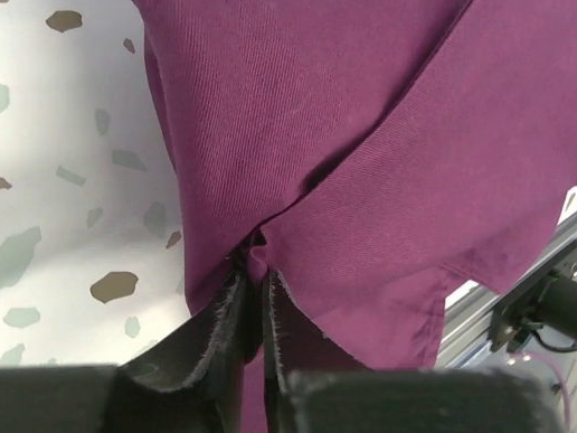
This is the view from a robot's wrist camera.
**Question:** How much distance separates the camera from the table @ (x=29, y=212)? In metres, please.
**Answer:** 0.146

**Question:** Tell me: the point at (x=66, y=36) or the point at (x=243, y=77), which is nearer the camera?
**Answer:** point at (x=243, y=77)

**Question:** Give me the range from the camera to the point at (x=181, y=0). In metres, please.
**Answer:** 0.098

